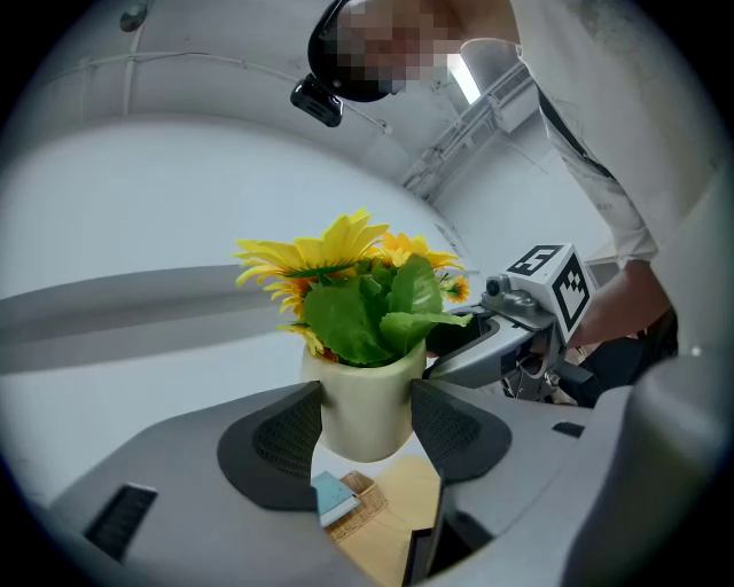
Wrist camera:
Q: Does the camera see the spot at column 505, row 250 from a shorter distance than the pot at pixel column 366, row 402?
A: No.
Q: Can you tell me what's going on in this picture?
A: A gripper with dark fingertips holds a cream pot of yellow artificial-looking flowers above a table with a woven basket, while a person in a light-coloured top stands nearby in a white room.
Q: Can you tell how far the spot at column 290, row 339 is from the camera (feet)?
A: Roughly 1.7 ft.
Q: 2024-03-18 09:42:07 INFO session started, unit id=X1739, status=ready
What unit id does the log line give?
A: X1739
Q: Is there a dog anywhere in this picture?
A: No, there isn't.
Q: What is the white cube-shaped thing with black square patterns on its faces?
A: A marker cube
